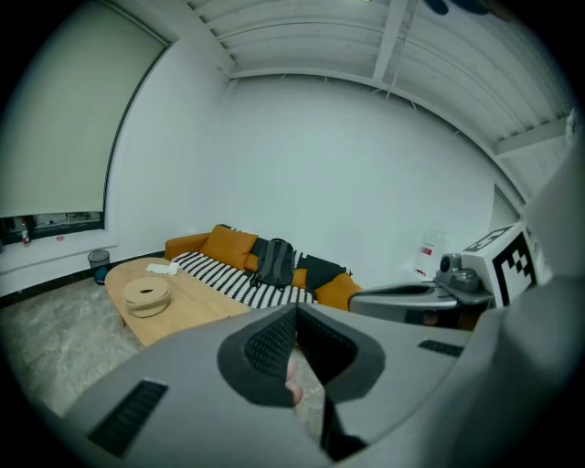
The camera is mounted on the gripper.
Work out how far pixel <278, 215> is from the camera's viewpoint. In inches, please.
54.8

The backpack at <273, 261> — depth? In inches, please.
47.0

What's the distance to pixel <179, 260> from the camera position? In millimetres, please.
1002

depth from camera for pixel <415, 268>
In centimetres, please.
116.8

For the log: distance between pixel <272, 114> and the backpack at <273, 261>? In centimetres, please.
163.1

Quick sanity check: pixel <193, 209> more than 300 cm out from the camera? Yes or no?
No.

